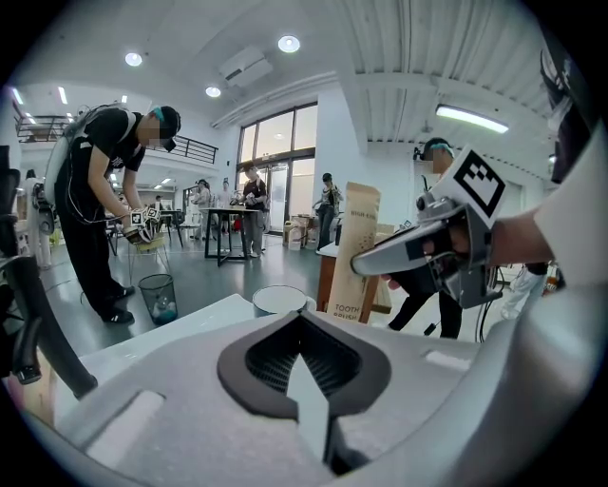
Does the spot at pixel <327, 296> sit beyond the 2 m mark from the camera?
no
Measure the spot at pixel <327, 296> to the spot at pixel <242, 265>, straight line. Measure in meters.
1.31 m
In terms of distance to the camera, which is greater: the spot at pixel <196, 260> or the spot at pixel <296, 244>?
the spot at pixel <296, 244>
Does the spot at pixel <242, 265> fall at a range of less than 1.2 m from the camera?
no
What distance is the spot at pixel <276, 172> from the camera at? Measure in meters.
4.48 m
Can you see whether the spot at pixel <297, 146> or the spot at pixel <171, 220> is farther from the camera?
the spot at pixel <297, 146>
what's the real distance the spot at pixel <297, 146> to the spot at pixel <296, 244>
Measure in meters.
3.19 m
